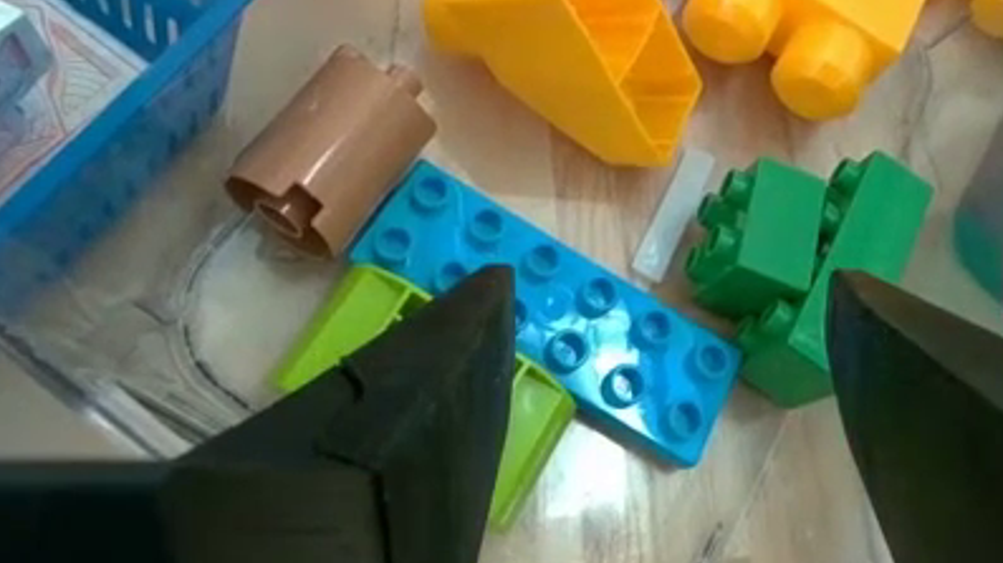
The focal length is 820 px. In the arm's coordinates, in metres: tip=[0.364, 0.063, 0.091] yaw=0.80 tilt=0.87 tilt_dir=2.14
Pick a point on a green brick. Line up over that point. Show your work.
Green brick: pixel (751, 261)
Spot straight below the gripper: (545, 421)
Offset right in the picture ≈ 0.047 m
Offset up in the picture ≈ 0.037 m
Picture right, in the arm's axes = (cos(yaw), sin(yaw)) = (cos(0.80), sin(0.80)) = (0.697, 0.717)
Picture up, in the arm's axes = (-sin(yaw), cos(yaw)) = (-0.717, 0.697)
Move = offset right * picture right + offset up * picture up = 0.047 * (0.697, 0.717) + 0.037 * (-0.717, 0.697) = (0.006, 0.059) m
Goal = tip + move = (0.364, 0.063) + (0.006, 0.059) = (0.370, 0.122) m
Distance to move = sqrt(0.006^2 + 0.059^2) = 0.059 m
Already lined up (within 0.02 m)? 0.059 >= 0.02, so no
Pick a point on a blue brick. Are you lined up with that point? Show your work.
Blue brick: pixel (642, 367)
Spot straight below the gripper: (545, 421)
Offset right in the picture ≈ 0.025 m
Offset up in the picture ≈ 0.016 m
Picture right, in the arm's axes = (cos(yaw), sin(yaw)) = (cos(0.80), sin(0.80)) = (0.697, 0.717)
Picture up, in the arm's axes = (-sin(yaw), cos(yaw)) = (-0.717, 0.697)
Move = offset right * picture right + offset up * picture up = 0.025 * (0.697, 0.717) + 0.016 * (-0.717, 0.697) = (0.006, 0.029) m
Goal = tip + move = (0.364, 0.063) + (0.006, 0.029) = (0.370, 0.092) m
Distance to move = sqrt(0.006^2 + 0.029^2) = 0.030 m
Lined up (within 0.02 m)? 0.030 >= 0.02, so no
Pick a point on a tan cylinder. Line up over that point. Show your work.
Tan cylinder: pixel (329, 157)
Spot straight below the gripper: (545, 421)
Offset right in the picture ≈ -0.054 m
Offset up in the picture ≈ 0.052 m
Picture right, in the arm's axes = (cos(yaw), sin(yaw)) = (cos(0.80), sin(0.80)) = (0.697, 0.717)
Picture up, in the arm's axes = (-sin(yaw), cos(yaw)) = (-0.717, 0.697)
Move = offset right * picture right + offset up * picture up = -0.054 * (0.697, 0.717) + 0.052 * (-0.717, 0.697) = (-0.075, -0.002) m
Goal = tip + move = (0.364, 0.063) + (-0.075, -0.002) = (0.289, 0.061) m
Distance to move = sqrt((-0.075)^2 + (-0.002)^2) = 0.075 m
Already lined up (within 0.02 m)? 0.075 >= 0.02, so no
